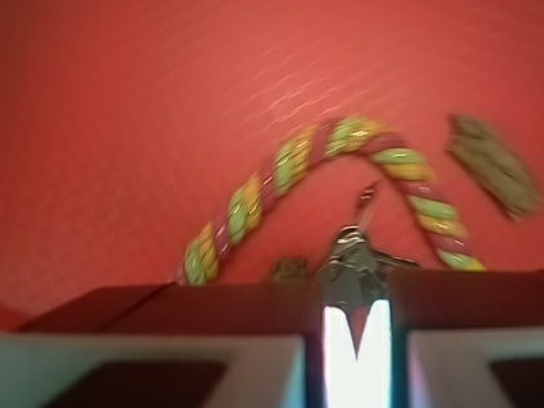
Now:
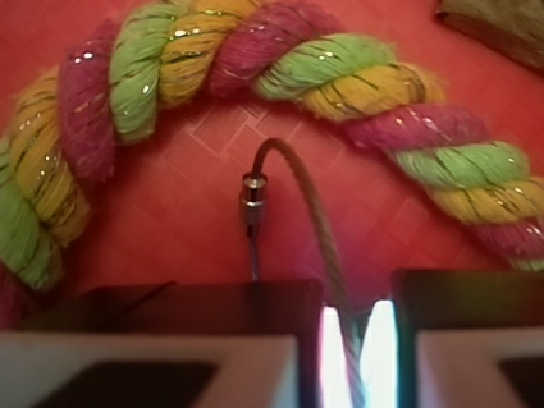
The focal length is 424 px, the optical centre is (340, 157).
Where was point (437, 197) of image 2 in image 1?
[419, 217]
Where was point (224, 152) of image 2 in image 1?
[350, 172]
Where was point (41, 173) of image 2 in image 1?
[300, 161]
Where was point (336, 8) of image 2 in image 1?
[409, 134]
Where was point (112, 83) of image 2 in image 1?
[330, 141]
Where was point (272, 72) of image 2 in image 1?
[379, 154]
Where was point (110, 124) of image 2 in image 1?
[323, 152]
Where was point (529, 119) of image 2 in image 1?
[469, 203]
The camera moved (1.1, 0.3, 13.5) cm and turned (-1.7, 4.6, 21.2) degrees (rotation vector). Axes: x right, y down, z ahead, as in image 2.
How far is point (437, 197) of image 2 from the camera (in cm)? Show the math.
In image 1: (419, 217)
Lens distortion: small
With the camera's turn undone = (419, 217) rotated by (1.7, -4.6, -21.2) degrees = (399, 178)
Parallax in x = 399 - 437 = -38 px
Pixels from centre = 399 - 340 = 59 px
Depth = (focal length × move right - pixels from centre × move ahead) / parallax = (424 × 1.1 - 59 × 13.5) / (-38) = (466.4 - 796.5) / (-38) = -330.1 / (-38) = 8.7 cm
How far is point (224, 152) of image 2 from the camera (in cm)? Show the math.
In image 1: (350, 172)
Lens distortion: small
With the camera's turn undone = (350, 172) rotated by (1.7, -4.6, -21.2) degrees = (319, 161)
Parallax in x = 319 - 224 = 95 px
Pixels from centre = 319 - 340 = -21 px
Depth = (focal length × move right - pixels from centre × move ahead) / parallax = (424 × 1.1 - (-21) × 13.5) / 95 = (466.4 - (-283.5)) / 95 = 749.9 / 95 = 7.9 cm
